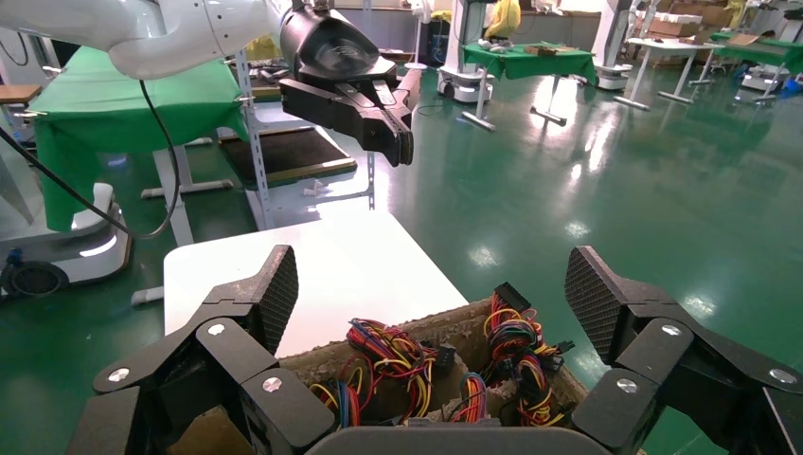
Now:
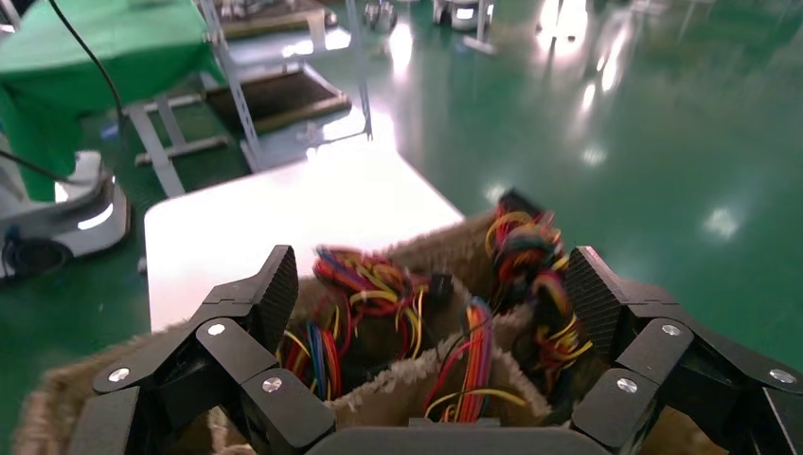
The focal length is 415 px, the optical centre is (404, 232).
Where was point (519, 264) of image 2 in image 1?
[508, 348]
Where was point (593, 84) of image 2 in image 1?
[579, 166]
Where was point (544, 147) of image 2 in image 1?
[531, 221]
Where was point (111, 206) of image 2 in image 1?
[114, 237]
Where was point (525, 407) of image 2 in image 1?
out of view
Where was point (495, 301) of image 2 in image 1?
[485, 375]
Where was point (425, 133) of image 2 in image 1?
[421, 196]
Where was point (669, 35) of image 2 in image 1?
[650, 128]
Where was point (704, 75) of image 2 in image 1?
[680, 168]
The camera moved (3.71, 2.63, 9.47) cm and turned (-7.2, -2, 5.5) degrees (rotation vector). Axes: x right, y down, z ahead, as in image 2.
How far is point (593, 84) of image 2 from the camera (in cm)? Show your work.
In image 1: (579, 166)
Lens distortion: small
With the camera's turn undone = (579, 166) rotated by (7.2, 2, -5.5) degrees = (592, 91)
Parallax in y = 91 - 84 = 7 px, too small to triangulate
Depth ≈ 284.3 cm
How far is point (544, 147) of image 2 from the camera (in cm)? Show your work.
In image 1: (531, 221)
Lens distortion: small
With the camera's turn undone = (531, 221) rotated by (7.2, 2, -5.5) degrees = (545, 155)
Parallax in y = 155 - 147 = 8 px, too small to triangulate
Depth ≈ 231.3 cm
